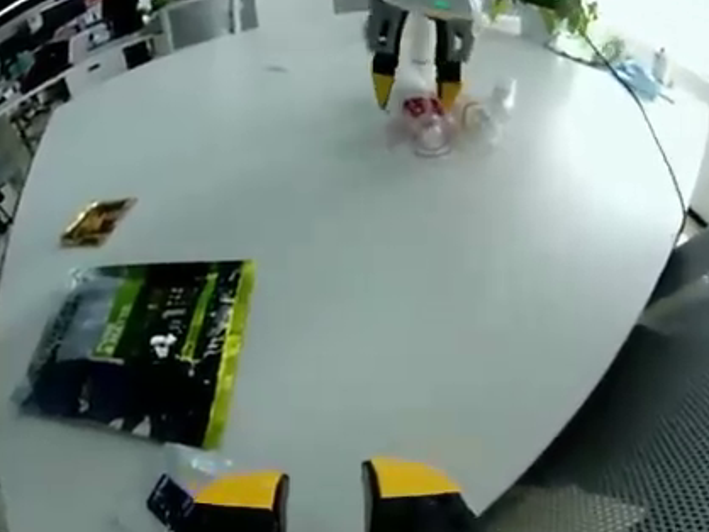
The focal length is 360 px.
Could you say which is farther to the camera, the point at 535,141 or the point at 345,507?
the point at 535,141

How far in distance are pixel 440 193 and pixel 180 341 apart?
20.6cm

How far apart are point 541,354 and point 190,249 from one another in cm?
23.0

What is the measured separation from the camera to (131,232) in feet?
0.81

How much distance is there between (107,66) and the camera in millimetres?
1540

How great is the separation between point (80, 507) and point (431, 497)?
0.564 ft

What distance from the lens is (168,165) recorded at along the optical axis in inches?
12.49

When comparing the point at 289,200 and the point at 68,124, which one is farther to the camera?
the point at 68,124

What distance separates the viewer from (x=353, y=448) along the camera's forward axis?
14.3 centimetres

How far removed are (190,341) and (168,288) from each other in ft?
0.15

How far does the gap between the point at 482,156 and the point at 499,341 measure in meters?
0.20

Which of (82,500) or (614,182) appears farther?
(614,182)

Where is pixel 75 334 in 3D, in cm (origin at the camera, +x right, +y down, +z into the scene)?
(-18.0, 4.1, 17.9)

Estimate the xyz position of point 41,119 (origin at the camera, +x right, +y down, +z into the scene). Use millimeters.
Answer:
(-3200, -1672, 2463)

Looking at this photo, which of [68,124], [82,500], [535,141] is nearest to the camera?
[82,500]

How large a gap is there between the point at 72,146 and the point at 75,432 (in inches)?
19.19

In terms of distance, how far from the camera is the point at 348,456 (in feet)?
0.46

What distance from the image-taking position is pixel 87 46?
86.35 inches

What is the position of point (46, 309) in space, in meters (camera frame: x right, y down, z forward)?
(-0.231, 0.026, 0.196)

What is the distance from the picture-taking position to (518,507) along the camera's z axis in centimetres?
12.1

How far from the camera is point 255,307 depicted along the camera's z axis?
19.6 centimetres

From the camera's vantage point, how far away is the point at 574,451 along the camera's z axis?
137 mm

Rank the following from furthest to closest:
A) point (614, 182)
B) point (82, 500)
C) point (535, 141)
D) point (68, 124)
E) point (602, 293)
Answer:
1. point (68, 124)
2. point (535, 141)
3. point (614, 182)
4. point (602, 293)
5. point (82, 500)
